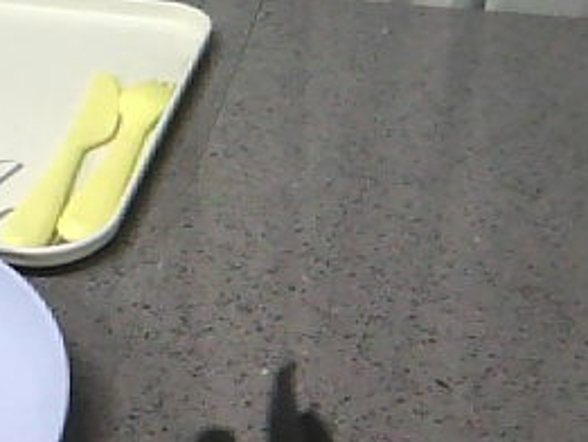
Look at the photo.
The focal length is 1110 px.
(1) Pixel <257, 267> and pixel <239, 1>: which is further from the camera?
A) pixel <257, 267>
B) pixel <239, 1>
Solution: B
(2) What is the distance between the camera and pixel <406, 343>?
A) 0.301 m
B) 0.441 m
Solution: B
(3) please estimate depth for pixel <424, 301>
A) 0.914 m
B) 0.236 m
C) 0.120 m
D) 0.464 m
Solution: D
(4) Please determine how far apart pixel <239, 1> and pixel <424, 301> are.
A) 0.679 m
B) 0.312 m
Solution: B
(5) How far into the scene is pixel <165, 303>, counting from the camera?
A) 0.456 m
B) 0.730 m
C) 1.168 m
D) 1.870 m
Solution: A
(6) How far away from the viewer does pixel <95, 391> sit?
A) 0.092 m
B) 0.877 m
C) 0.195 m
D) 0.414 m
Solution: D
(7) Estimate the distance from the camera to pixel <330, 321>.
A) 1.566 m
B) 2.921 m
C) 0.840 m
D) 0.450 m
Solution: D
